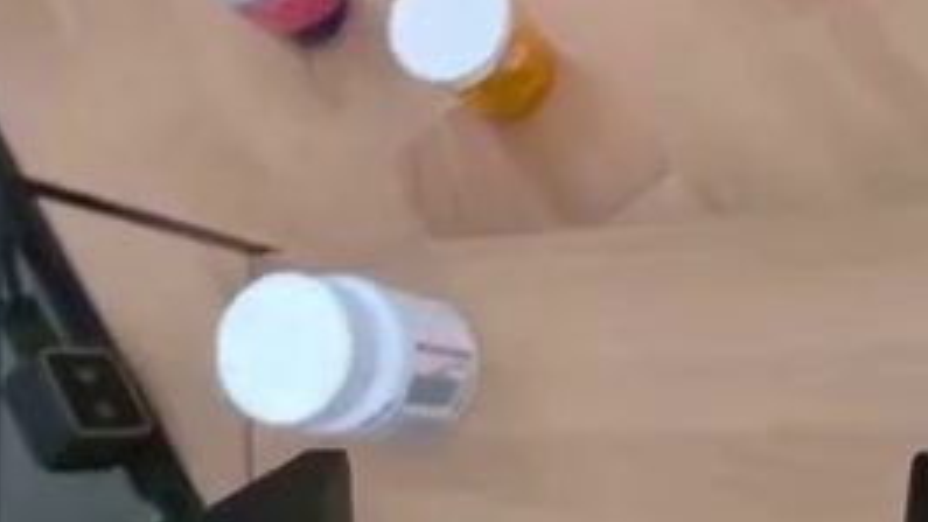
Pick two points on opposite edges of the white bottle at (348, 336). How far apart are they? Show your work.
Physical size ≈ 4.9 cm
Edge pixels: (348, 278), (348, 436)
Size in pixels = 436 − 278 = 158 px
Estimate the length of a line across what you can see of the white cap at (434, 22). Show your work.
Physical size ≈ 4.5 cm
Edge pixels: (390, 22), (513, 22)
Size in pixels = 513 − 390 = 123 px
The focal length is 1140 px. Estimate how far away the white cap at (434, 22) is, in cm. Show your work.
Depth = focal length × physical size ÷ size in pixels = 1140 × 4.5 ÷ 123 = 41.7 cm
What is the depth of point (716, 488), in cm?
37.1
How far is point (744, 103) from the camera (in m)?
0.43
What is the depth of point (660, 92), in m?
0.44
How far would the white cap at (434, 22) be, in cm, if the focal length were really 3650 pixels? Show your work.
Depth = focal length × physical size ÷ size in pixels = 3650 × 4.5 ÷ 123 = 133.5 cm
